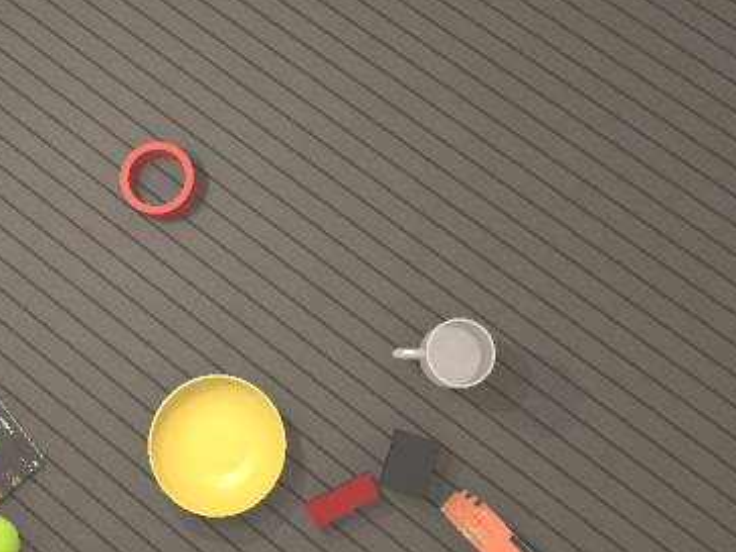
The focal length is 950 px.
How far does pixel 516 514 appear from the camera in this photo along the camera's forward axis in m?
1.21

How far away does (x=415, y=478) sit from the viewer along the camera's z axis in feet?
3.87

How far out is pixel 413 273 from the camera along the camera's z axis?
48.94 inches

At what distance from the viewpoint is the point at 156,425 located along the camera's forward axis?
117.1 centimetres

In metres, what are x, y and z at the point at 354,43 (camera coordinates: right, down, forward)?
(-0.017, -0.316, 1.279)

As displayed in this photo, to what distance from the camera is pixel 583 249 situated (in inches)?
49.42

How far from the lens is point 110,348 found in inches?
47.88

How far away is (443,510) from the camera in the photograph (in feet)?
3.86

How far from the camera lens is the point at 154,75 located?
4.145 feet

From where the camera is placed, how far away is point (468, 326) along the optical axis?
118.5 centimetres
